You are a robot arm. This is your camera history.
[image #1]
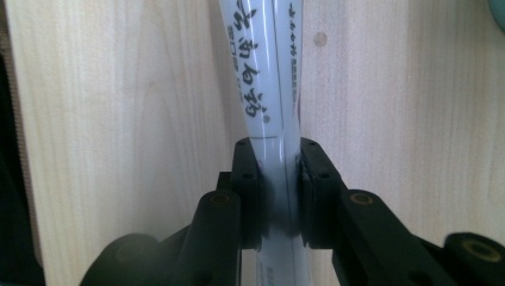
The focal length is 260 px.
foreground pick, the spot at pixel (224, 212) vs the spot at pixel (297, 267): spot at pixel (224, 212)
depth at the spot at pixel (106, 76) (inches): 5.0
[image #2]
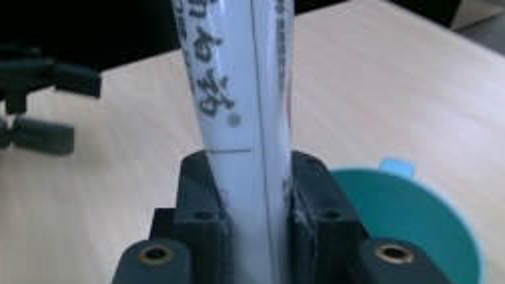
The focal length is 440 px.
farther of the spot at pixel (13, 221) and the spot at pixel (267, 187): spot at pixel (13, 221)
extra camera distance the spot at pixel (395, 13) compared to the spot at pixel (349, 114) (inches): 6.6
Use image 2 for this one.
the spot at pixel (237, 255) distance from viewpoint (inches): 3.2
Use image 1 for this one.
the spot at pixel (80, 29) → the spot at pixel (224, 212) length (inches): 4.7
